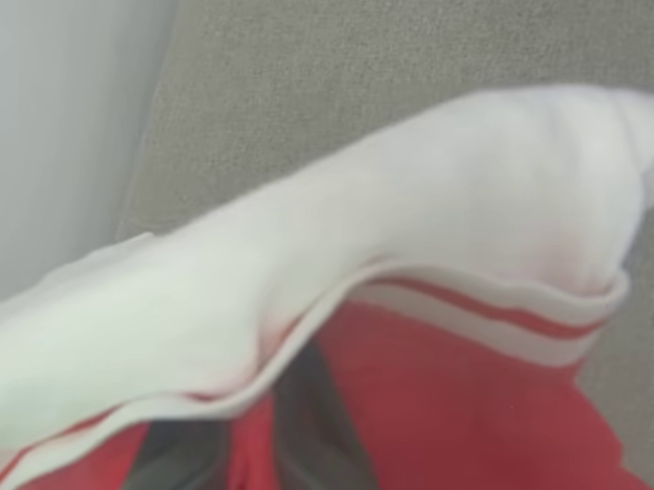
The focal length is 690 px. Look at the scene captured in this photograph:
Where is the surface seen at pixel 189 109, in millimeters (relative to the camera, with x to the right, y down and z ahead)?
(-87, -86, 438)

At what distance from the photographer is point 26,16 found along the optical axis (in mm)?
496

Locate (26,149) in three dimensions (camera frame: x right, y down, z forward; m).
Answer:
(-0.225, -0.072, 0.510)

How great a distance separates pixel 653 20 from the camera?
1.108 ft

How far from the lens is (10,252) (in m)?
0.504

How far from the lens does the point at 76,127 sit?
55.0 cm

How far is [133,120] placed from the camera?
0.604 metres

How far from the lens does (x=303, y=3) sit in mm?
421

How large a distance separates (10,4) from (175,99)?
0.153m

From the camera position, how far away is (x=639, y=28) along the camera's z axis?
0.338 meters

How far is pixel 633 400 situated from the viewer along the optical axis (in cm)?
28.7

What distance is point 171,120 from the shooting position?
1.450ft

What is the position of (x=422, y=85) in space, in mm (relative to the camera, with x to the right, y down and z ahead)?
(49, -83, 369)
